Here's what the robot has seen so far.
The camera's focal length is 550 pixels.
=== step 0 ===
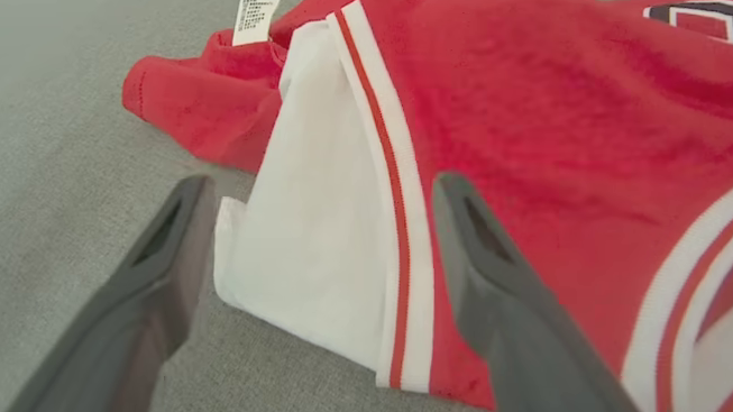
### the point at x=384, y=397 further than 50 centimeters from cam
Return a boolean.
false

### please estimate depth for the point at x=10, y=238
31.3 centimeters

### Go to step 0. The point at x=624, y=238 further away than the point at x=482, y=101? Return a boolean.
false

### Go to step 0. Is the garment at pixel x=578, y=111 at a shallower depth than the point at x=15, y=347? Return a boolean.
true

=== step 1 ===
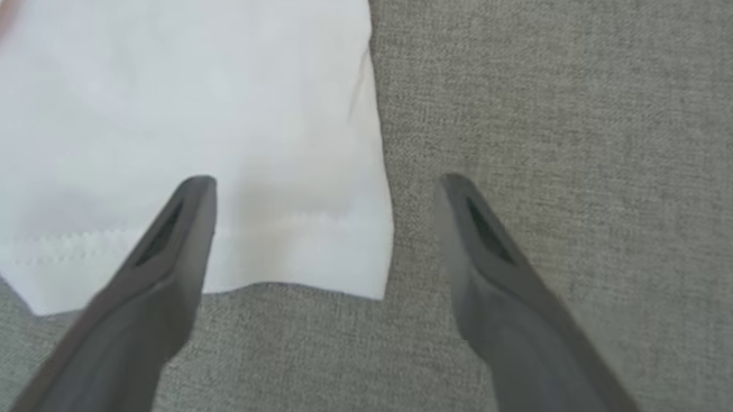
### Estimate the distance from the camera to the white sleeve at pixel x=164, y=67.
12.9 centimeters

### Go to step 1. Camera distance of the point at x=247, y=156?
13.1 centimeters

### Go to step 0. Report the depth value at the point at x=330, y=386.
19.6 centimeters

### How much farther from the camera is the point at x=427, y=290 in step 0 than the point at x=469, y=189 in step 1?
8.8 centimeters

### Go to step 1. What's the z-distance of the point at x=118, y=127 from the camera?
13.0 centimeters

